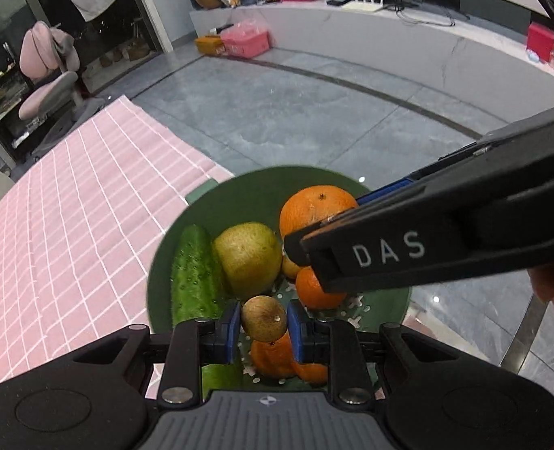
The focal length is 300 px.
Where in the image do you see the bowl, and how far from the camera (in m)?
[250,184], 0.263 m

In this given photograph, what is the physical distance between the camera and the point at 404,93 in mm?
1140

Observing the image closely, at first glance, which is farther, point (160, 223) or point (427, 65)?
point (427, 65)

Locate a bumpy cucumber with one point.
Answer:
(195, 279)

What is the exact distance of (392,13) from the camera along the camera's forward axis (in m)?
1.054

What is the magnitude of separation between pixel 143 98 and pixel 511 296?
6.881 feet

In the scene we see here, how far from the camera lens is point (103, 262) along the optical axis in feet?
1.137

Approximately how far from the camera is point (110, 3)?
6.715ft

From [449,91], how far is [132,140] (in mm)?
1241

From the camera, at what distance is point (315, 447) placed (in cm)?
4.4

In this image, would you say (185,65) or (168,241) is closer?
(168,241)

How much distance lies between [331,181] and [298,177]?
0.028m

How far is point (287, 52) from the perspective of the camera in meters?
1.615

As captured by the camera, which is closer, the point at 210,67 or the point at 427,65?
the point at 427,65

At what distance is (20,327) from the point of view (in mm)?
308

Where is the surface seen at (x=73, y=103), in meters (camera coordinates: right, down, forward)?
(-1.565, -0.964, 1.814)

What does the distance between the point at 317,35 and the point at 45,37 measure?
5.442ft

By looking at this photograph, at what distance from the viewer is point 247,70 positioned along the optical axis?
156.7cm

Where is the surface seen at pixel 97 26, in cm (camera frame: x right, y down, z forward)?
(-191.2, -217.4, 229.7)

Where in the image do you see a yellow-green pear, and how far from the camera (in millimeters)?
[249,260], 238 millimeters
